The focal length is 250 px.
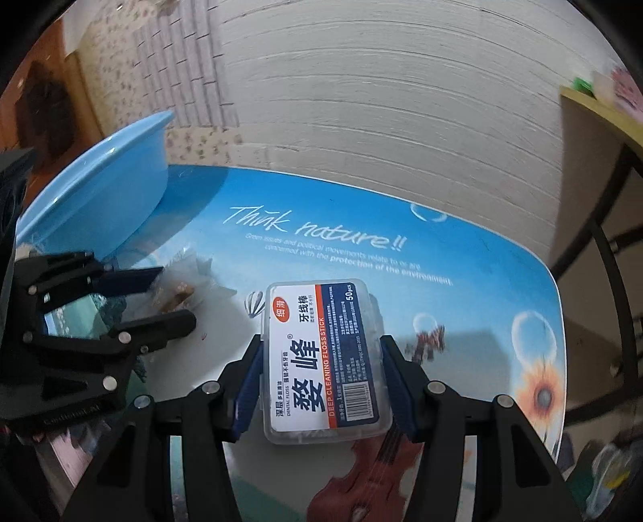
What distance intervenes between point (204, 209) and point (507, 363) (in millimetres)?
283

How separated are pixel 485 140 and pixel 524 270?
17.58 inches

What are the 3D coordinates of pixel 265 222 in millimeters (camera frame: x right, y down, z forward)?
(-48, -45, 199)

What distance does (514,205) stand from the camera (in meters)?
0.477

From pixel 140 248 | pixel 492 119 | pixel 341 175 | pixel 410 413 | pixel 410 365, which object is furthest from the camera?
pixel 341 175

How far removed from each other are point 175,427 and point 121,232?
212 mm

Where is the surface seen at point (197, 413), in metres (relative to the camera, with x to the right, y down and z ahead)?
(-0.039, 0.043, 0.062)

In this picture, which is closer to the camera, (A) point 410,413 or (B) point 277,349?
(A) point 410,413

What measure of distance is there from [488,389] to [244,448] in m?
0.137

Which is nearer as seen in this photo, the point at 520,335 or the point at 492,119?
the point at 520,335

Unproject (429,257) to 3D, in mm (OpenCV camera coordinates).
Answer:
(79, -14, 170)

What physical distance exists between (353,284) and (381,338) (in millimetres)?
32

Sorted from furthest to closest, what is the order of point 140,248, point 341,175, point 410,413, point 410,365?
point 341,175, point 140,248, point 410,365, point 410,413

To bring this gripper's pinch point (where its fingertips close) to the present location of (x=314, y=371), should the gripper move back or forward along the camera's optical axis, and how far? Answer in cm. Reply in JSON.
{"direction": "back", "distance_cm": 3.2}

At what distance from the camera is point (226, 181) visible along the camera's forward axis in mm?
251

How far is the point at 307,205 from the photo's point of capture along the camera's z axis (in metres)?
0.211

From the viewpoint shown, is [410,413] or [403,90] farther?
[403,90]

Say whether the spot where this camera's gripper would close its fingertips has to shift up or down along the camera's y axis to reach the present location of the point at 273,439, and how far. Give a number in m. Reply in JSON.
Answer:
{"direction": "down", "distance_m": 0.029}

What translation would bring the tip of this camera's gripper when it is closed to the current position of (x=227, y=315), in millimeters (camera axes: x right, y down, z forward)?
(-61, -12, 16)

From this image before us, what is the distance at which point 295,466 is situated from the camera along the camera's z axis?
0.300 feet

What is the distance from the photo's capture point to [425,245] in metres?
0.177

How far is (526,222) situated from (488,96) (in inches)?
13.69

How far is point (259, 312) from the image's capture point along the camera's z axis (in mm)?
146

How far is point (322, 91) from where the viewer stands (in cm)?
50.7

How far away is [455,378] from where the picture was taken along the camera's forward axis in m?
0.115

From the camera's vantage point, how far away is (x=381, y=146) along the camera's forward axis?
568 mm

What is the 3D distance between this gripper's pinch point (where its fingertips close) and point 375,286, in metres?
0.052
